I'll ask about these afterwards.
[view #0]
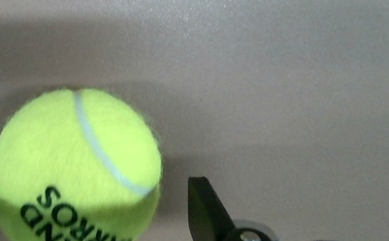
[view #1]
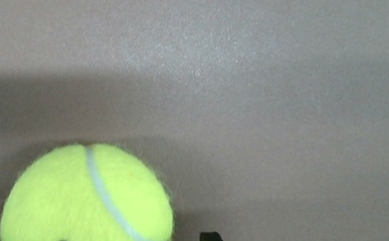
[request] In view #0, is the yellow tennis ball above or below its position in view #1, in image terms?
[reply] Above
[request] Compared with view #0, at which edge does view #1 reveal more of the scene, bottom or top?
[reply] Top
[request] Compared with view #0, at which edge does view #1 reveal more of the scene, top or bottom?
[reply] Top
